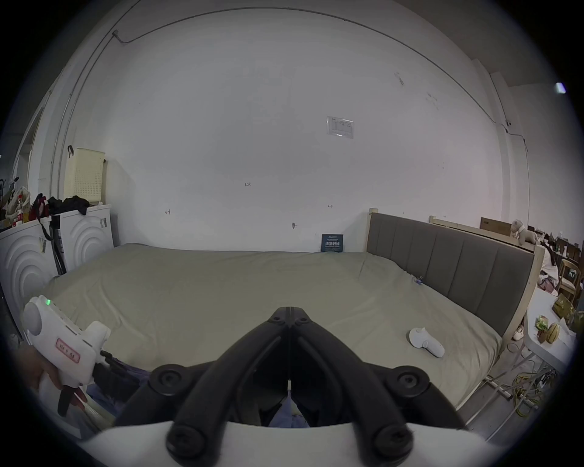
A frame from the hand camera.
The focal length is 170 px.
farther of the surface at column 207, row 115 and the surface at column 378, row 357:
The surface at column 207, row 115.
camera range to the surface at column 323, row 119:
112.4 cm.
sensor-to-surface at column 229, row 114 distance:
102.4 cm.
